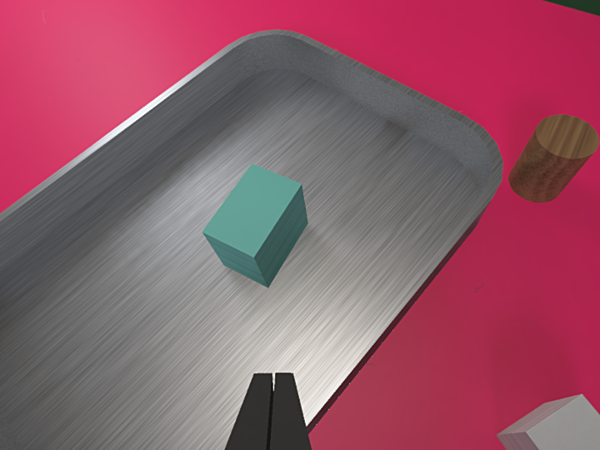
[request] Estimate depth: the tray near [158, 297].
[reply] 23.6 cm.
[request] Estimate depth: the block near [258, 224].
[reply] 20.4 cm.
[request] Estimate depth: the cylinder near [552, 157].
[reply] 21.2 cm.
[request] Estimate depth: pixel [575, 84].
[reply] 28.8 cm.
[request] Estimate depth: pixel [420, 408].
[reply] 19.7 cm.
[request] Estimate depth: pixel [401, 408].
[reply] 19.8 cm.
